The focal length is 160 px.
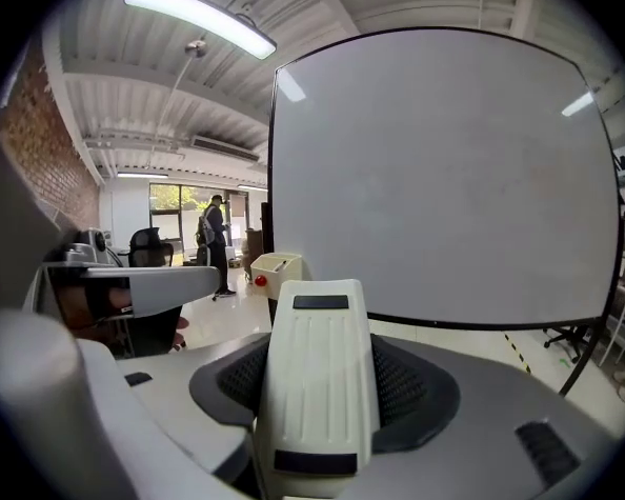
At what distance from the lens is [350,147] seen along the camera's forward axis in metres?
0.357

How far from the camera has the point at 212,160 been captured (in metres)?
2.775

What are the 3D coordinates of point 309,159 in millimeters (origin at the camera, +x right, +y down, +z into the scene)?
(-9, -257, 416)

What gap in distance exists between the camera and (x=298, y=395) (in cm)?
6.2

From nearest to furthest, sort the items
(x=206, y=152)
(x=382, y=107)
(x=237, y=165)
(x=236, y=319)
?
(x=382, y=107) < (x=236, y=319) < (x=206, y=152) < (x=237, y=165)

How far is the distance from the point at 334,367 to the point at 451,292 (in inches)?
15.74

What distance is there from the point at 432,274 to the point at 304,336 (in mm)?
374

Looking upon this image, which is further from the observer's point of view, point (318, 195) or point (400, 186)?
point (318, 195)

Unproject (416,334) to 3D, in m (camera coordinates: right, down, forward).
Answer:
(0.282, 0.234, 0.358)

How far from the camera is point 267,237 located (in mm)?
532

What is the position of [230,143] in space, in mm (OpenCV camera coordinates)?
(-1696, -2170, 2725)

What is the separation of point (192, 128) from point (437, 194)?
3.591 meters

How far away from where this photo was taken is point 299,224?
1.538 ft

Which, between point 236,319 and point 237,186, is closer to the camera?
point 236,319

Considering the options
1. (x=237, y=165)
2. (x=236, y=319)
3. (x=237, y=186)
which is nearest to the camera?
(x=236, y=319)

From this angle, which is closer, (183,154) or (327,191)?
(327,191)

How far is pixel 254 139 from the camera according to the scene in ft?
8.701

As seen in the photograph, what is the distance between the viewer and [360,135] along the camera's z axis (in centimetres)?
33.9

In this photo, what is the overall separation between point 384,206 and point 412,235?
0.095m

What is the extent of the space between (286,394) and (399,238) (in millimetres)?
371

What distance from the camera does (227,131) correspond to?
90.52 inches

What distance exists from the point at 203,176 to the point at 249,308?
4098mm

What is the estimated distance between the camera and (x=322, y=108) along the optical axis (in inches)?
14.47
